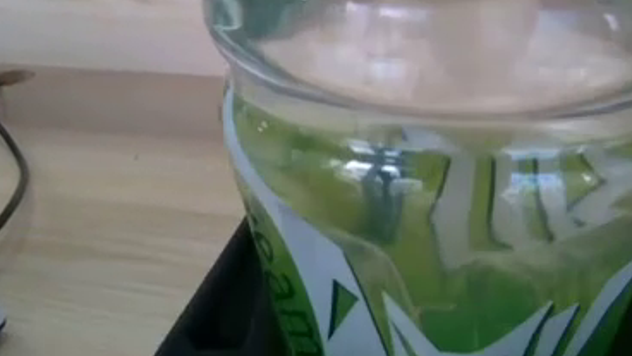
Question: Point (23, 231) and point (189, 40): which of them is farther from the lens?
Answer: point (189, 40)

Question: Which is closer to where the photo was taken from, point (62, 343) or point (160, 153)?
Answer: point (62, 343)

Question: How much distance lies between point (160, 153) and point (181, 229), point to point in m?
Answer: 0.104 m

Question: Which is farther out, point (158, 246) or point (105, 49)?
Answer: point (105, 49)

